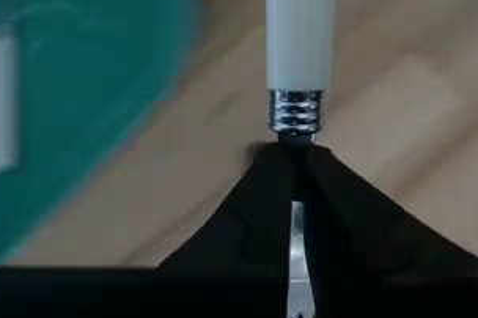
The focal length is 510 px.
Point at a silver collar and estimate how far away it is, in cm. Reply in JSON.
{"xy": [291, 114], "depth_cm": 10.4}
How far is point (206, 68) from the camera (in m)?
0.302
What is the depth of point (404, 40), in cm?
28.6
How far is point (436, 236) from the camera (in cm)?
6.8
